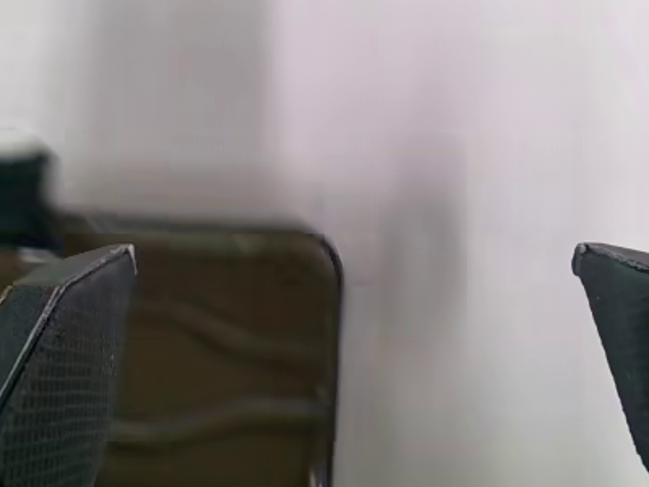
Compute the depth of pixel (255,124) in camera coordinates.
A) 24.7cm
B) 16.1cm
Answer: B
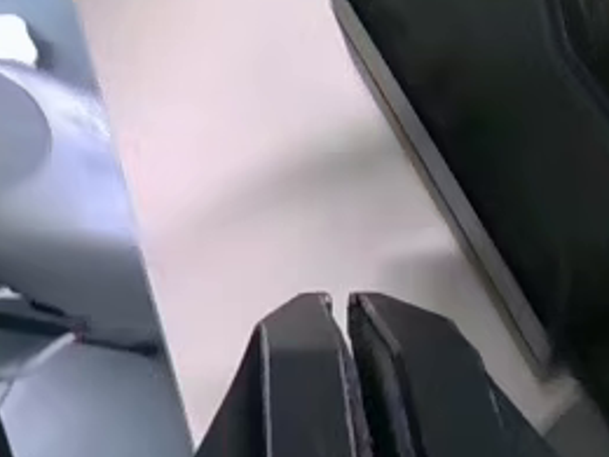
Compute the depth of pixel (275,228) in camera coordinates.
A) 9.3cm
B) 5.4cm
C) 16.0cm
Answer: C
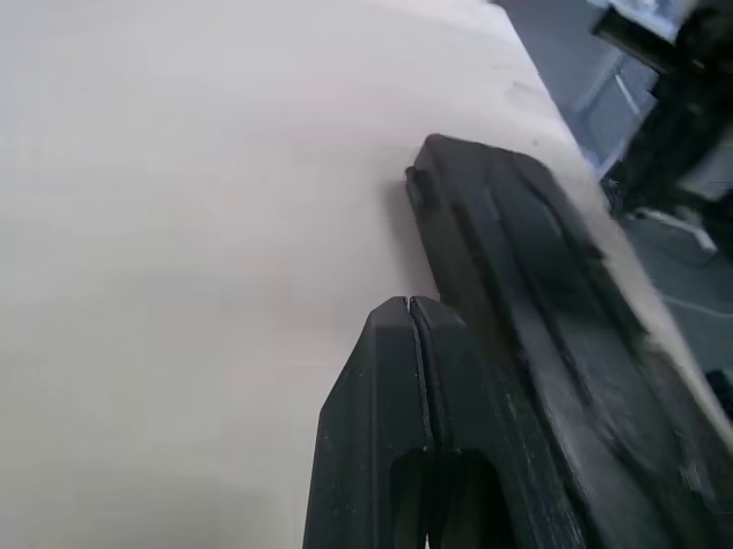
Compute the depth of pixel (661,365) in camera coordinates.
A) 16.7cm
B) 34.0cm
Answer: A
